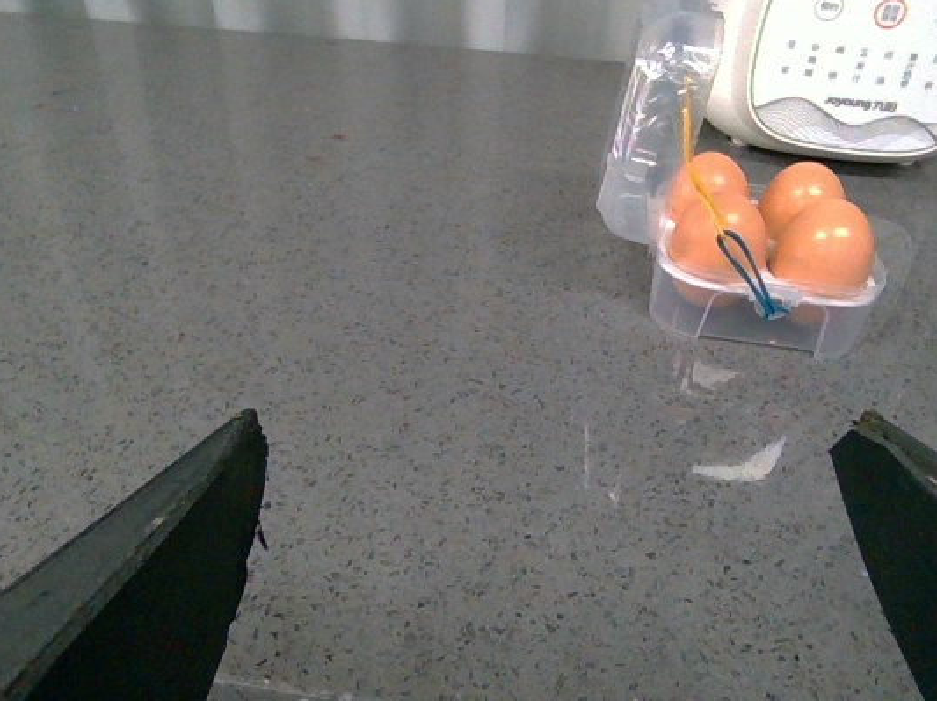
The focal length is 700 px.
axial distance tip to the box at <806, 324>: 18.2 cm
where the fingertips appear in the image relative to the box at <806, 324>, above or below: below
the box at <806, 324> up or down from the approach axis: down
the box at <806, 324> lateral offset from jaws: right by 13.2 cm
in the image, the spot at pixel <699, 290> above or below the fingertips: above
